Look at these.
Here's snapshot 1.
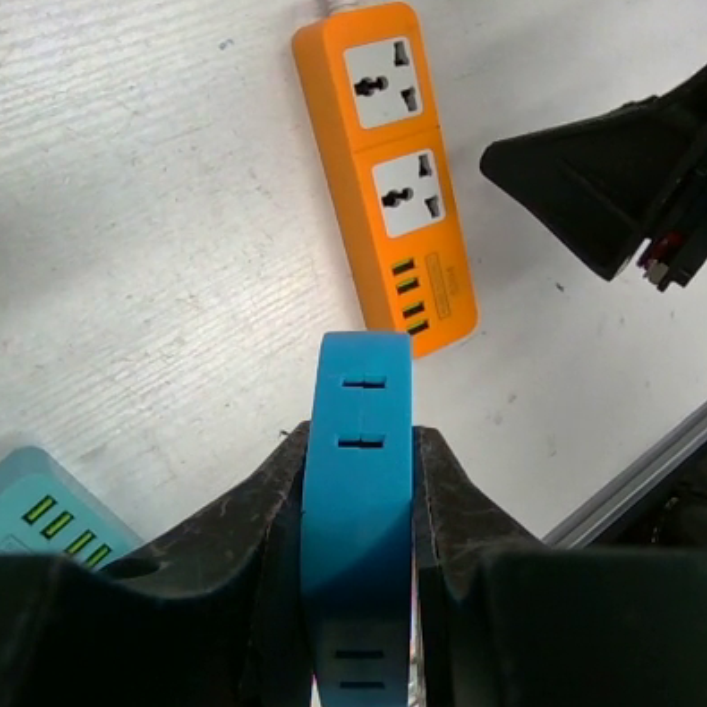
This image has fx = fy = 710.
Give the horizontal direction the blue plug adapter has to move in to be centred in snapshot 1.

right

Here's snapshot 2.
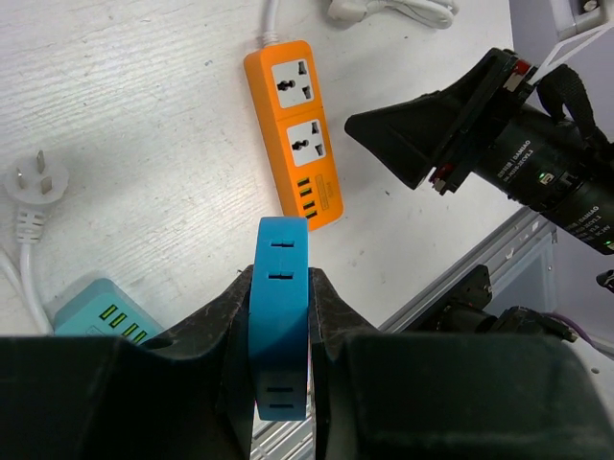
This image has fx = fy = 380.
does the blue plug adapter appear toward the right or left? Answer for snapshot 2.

left

